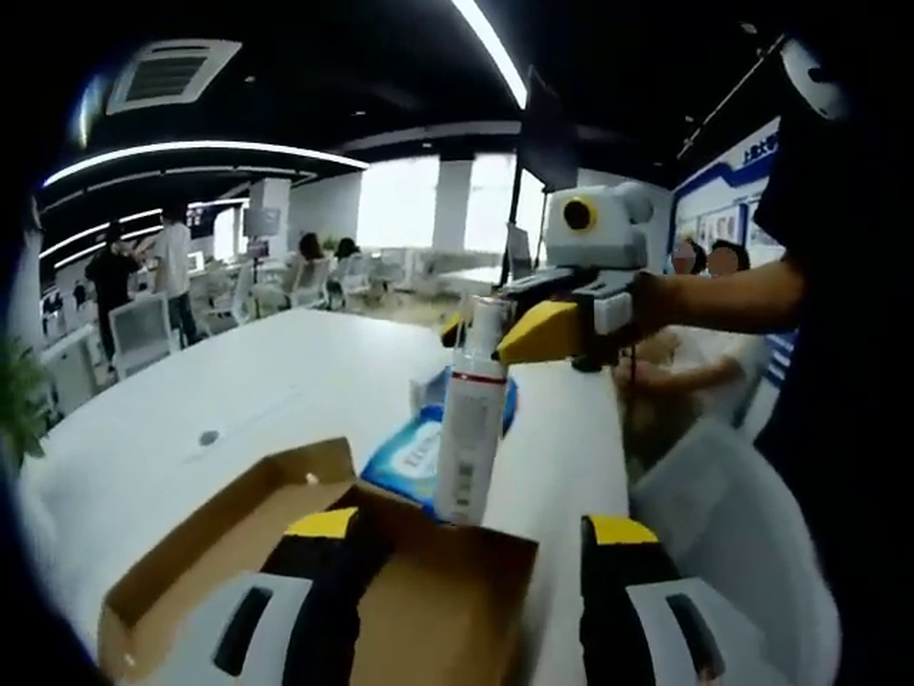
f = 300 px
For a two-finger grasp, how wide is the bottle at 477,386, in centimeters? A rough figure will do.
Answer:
I'd put it at 3 cm.
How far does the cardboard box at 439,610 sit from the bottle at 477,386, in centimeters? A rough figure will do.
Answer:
Somewhere around 21 cm.
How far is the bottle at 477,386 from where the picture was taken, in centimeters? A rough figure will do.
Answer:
That's 14 cm.
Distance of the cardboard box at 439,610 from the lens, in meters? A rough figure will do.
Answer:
Looks like 0.20 m.
